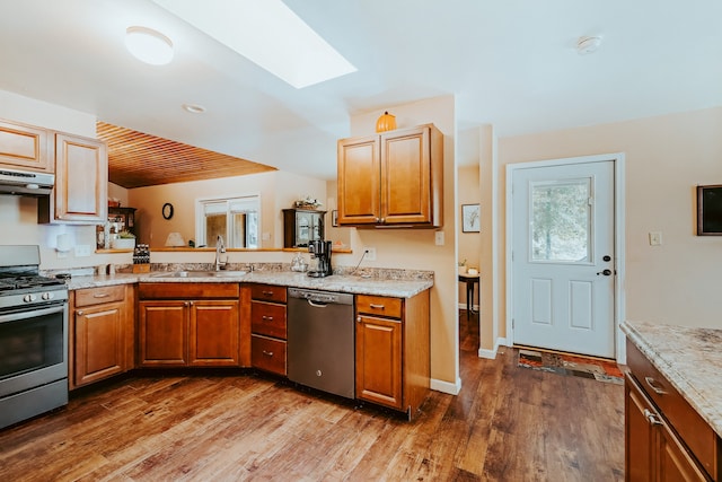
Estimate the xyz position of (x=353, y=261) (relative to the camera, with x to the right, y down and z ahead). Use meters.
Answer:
(-0.07, 0.19, 2.98)

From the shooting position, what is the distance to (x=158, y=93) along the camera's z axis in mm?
2527

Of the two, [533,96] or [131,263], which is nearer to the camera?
[533,96]

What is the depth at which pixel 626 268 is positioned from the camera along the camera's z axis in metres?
3.10

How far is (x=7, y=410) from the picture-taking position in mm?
2004

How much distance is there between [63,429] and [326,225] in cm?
512

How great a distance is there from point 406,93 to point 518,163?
1.73 m

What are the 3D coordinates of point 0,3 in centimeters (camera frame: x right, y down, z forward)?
(-179, -118, 160)

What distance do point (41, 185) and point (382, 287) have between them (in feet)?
8.73

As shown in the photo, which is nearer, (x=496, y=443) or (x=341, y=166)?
(x=496, y=443)

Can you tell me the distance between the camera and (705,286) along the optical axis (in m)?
2.84

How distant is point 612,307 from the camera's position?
3.18 metres

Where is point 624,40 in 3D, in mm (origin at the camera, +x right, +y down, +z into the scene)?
(1554, -1185, 1902)

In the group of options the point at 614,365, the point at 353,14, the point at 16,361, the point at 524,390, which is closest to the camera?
the point at 353,14

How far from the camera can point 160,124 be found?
10.4 feet

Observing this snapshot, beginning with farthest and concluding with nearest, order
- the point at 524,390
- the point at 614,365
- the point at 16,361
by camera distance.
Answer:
1. the point at 614,365
2. the point at 524,390
3. the point at 16,361

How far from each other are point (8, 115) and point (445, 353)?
12.7 feet

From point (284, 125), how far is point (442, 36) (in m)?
1.95

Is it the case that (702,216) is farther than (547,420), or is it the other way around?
(702,216)

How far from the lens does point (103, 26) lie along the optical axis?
177cm

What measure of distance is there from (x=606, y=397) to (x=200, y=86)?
389cm

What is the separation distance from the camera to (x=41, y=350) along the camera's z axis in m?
2.17

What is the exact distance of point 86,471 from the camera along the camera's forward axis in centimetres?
168
